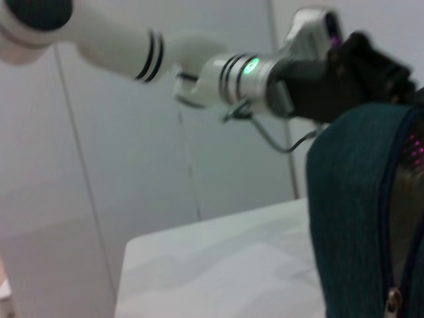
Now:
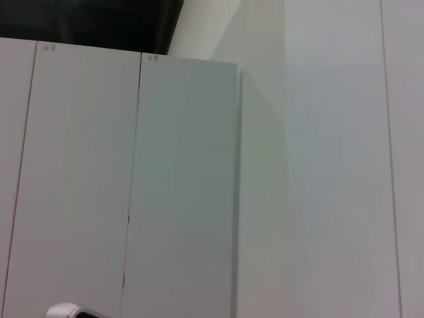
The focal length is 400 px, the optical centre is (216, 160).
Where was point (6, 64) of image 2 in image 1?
out of view
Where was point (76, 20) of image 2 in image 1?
out of view
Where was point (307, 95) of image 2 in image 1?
out of view
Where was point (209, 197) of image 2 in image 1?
[240, 9]
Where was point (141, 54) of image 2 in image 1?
out of view
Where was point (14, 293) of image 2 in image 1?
[88, 141]
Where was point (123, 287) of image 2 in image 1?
[181, 115]
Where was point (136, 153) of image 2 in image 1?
out of view
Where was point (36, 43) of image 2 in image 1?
out of view
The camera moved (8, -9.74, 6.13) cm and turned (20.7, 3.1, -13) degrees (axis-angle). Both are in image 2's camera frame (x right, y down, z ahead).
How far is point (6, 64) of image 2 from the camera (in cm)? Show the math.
Match in image 1: out of view, so can't triangulate
Depth by eye ≈ 132.3 cm
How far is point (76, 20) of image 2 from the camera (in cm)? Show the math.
Match in image 1: out of view, so can't triangulate
Depth by eye ≈ 337.5 cm
